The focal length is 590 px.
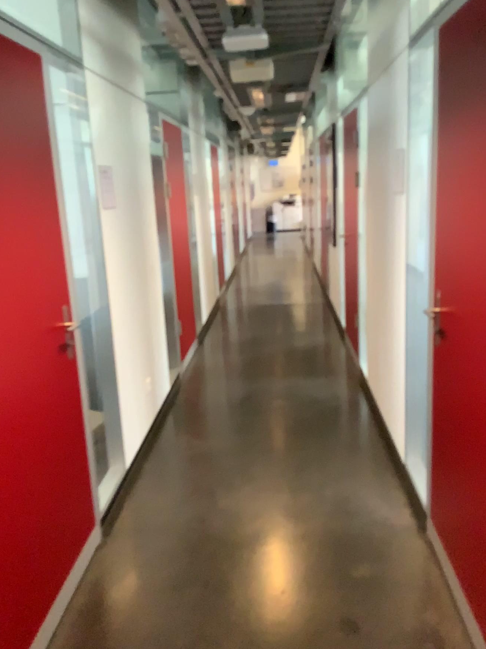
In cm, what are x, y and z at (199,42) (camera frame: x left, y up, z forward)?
(23, 148, 304)

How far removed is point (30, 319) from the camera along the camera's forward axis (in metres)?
2.08

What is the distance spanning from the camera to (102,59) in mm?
3057

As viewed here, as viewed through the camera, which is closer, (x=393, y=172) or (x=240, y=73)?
(x=393, y=172)

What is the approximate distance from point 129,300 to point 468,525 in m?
2.24

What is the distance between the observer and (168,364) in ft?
15.6

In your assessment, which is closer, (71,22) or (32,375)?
(32,375)

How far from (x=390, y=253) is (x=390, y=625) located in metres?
1.93

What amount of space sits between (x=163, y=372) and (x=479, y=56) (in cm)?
330

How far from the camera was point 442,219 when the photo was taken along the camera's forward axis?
200 cm

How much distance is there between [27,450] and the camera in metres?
2.03

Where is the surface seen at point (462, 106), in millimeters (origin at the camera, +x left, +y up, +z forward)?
(-684, 679, 1800)

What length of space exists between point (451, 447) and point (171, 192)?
345 centimetres

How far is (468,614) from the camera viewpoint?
2016 millimetres

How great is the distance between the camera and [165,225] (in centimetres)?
468

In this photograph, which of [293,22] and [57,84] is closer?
[57,84]

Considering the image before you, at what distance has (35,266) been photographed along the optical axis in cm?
213

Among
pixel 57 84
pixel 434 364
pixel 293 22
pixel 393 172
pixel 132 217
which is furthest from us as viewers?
pixel 132 217

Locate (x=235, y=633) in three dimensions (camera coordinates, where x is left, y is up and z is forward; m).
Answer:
(0.03, -1.11, 2.14)

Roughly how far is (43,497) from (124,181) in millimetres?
1927

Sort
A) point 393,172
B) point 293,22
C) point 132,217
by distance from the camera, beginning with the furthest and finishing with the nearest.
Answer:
1. point 132,217
2. point 393,172
3. point 293,22

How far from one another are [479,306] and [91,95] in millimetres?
2129

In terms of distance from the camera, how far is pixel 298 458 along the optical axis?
3419 mm
